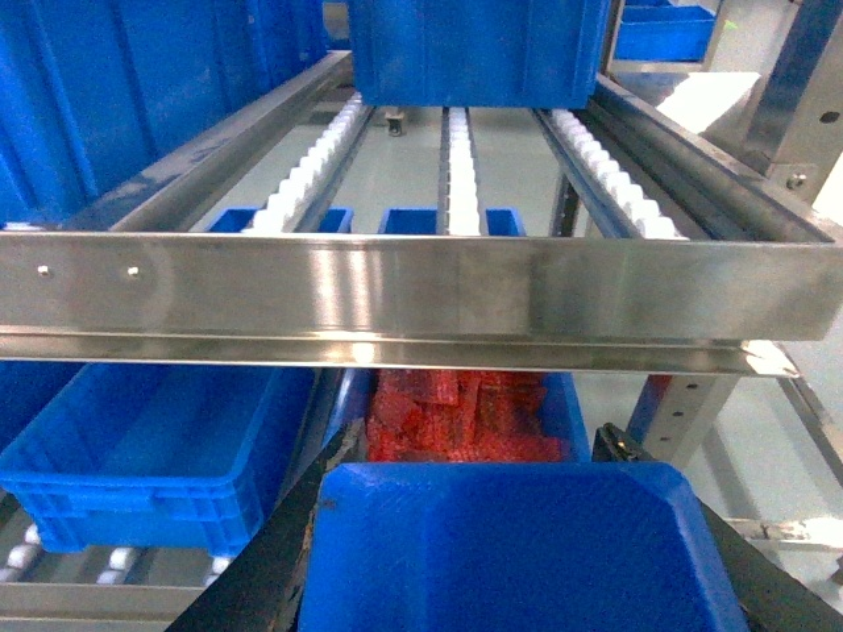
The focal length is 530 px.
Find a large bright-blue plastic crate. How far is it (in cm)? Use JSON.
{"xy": [461, 53], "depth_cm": 68.6}
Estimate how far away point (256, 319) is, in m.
0.34
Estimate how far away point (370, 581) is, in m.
0.06
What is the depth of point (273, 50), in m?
0.76
